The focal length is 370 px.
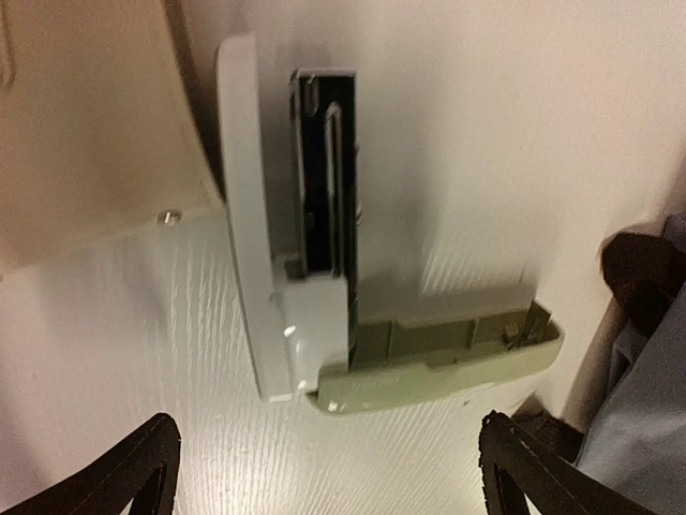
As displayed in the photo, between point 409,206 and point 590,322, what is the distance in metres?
0.137

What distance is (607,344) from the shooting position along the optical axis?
0.181 metres

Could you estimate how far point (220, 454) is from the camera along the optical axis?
5.90 inches

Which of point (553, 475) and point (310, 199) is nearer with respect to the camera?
point (553, 475)

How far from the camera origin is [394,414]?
15.8 centimetres

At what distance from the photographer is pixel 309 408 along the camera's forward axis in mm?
146

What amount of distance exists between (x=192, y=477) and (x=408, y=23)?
0.719 ft

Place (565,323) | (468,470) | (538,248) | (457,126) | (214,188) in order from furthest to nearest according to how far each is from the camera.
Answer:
(468,470) → (565,323) → (538,248) → (457,126) → (214,188)

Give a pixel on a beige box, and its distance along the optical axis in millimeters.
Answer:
[86, 130], 76 millimeters

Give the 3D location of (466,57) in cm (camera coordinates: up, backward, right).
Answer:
(6.4, -10.3, 4.4)

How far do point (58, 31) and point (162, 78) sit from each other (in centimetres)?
3.5

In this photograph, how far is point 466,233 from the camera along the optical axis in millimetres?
128

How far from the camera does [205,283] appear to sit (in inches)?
4.58

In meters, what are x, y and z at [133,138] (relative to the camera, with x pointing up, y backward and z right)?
(0.028, -0.079, -0.050)

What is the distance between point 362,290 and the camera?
5.04 inches

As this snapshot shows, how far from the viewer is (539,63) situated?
4.25 inches

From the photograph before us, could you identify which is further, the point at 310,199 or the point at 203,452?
the point at 203,452

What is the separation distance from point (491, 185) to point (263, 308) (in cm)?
9.0
